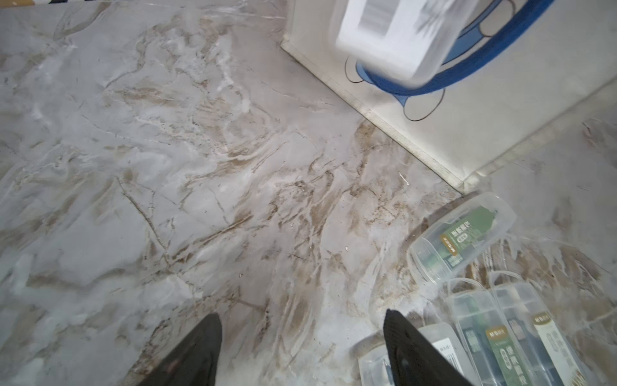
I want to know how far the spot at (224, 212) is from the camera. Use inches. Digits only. 8.4
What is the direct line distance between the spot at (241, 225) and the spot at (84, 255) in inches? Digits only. 5.2
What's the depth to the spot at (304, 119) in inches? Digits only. 10.7
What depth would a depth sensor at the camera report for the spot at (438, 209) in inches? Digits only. 9.7
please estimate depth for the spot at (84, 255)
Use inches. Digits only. 7.3
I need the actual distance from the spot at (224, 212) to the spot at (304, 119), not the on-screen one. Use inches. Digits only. 5.7
